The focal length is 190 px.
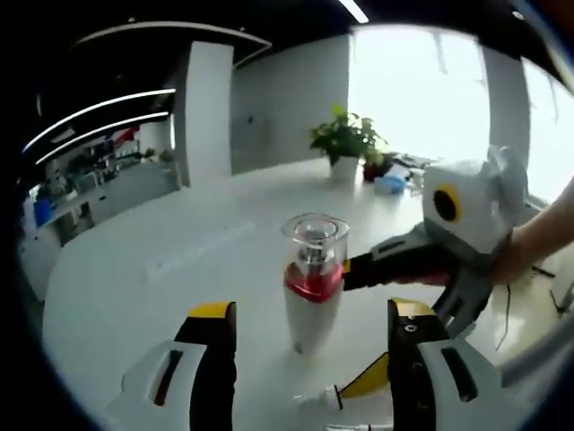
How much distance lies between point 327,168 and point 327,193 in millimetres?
532

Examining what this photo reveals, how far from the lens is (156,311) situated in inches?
7.98

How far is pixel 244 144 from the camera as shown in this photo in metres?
2.964

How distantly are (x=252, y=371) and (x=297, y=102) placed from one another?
2.777 m

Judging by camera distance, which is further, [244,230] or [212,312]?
[244,230]

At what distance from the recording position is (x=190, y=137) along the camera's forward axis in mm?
1944

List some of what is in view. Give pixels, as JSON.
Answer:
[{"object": "white table", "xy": [126, 296]}]

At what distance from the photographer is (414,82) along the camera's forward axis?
1.419 metres

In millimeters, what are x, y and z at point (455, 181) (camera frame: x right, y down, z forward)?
(92, -24, 89)

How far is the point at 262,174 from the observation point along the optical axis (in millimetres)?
1007

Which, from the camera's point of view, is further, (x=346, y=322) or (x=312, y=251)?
(x=346, y=322)

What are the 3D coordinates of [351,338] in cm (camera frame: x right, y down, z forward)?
(5.6, 14.7, 20.0)

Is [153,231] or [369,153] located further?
[369,153]

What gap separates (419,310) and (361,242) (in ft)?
1.069

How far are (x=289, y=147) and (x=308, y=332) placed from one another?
2.740 m

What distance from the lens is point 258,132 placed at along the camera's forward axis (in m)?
2.748

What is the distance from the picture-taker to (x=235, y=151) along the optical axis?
3.054 metres

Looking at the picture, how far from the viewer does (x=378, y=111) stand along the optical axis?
1824mm
